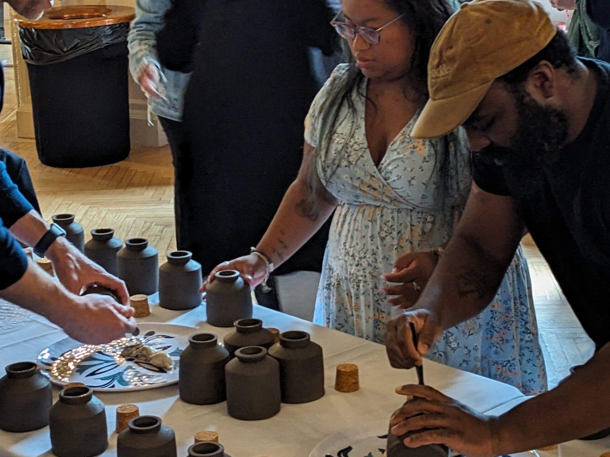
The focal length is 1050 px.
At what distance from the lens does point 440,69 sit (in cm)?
155

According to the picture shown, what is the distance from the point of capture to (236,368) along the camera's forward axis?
1803mm

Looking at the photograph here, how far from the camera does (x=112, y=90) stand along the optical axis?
22.0 feet

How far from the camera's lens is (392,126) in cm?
233

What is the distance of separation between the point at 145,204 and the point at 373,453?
14.6 ft

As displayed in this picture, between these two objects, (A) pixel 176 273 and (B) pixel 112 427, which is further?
(A) pixel 176 273

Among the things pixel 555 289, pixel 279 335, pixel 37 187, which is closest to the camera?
pixel 279 335

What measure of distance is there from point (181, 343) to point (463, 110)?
2.87 ft

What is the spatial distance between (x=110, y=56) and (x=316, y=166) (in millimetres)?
4480

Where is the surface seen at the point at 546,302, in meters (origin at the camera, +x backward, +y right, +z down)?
(-4.43, 1.01, 0.31)

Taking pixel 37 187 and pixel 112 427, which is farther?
pixel 37 187

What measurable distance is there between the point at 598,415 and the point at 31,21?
18.7 ft

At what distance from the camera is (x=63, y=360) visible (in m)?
2.05

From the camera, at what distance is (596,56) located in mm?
4011

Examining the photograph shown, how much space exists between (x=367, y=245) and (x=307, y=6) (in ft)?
3.31

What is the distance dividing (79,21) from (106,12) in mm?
398

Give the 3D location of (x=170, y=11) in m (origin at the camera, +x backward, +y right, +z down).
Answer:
(-3.27, -0.42, -0.68)

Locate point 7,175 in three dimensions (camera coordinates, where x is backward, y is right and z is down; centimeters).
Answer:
(-221, -63, -11)

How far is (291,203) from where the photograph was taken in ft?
8.12

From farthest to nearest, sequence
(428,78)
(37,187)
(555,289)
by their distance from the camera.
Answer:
(37,187) > (555,289) > (428,78)

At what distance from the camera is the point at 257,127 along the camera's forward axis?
122 inches

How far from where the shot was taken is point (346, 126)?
236 centimetres

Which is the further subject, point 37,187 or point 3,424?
point 37,187
